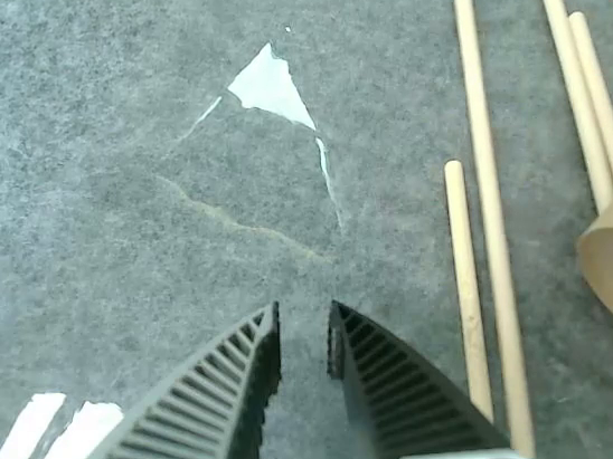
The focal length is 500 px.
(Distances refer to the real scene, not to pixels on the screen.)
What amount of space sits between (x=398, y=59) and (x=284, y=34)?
41mm

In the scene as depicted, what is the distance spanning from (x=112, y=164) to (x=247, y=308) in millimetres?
66

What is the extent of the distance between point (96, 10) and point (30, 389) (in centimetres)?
13.1

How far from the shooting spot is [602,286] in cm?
13.9

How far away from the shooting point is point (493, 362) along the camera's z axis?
0.143 m

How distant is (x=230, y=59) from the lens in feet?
0.580

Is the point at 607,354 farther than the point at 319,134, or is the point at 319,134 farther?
the point at 319,134

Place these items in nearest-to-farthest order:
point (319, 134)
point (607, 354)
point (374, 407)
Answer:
point (374, 407) → point (607, 354) → point (319, 134)

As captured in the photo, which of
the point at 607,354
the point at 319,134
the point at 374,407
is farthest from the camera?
the point at 319,134

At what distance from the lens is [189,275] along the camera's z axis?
156mm

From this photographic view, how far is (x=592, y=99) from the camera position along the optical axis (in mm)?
163

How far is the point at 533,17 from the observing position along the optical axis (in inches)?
6.84

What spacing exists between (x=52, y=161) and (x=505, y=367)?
0.155 m

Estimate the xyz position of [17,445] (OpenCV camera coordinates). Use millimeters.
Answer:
(-82, 61, 144)

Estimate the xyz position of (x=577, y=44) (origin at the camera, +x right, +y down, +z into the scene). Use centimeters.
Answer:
(9.1, -6.2, 16.8)

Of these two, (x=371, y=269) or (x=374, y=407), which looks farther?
(x=371, y=269)

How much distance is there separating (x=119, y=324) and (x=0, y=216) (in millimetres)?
54

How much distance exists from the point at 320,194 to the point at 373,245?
2.3 centimetres

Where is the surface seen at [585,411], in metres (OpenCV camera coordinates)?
(0.077, 0.050, 0.137)

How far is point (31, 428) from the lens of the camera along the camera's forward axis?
0.145 m

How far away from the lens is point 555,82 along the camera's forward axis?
0.166 meters

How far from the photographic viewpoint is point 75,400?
14.7 cm
